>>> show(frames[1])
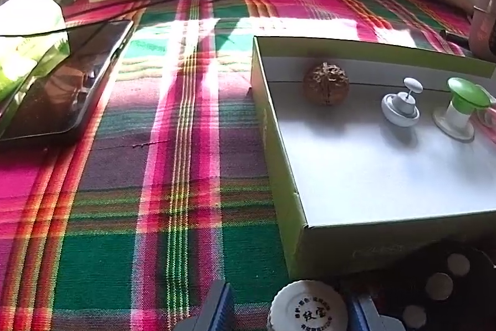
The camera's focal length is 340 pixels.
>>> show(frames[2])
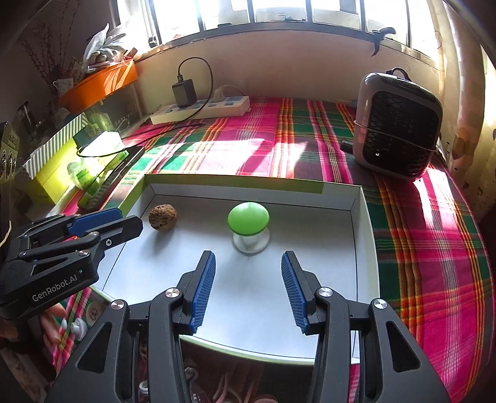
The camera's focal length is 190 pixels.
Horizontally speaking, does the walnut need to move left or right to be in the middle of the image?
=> right
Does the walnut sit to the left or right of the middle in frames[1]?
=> right
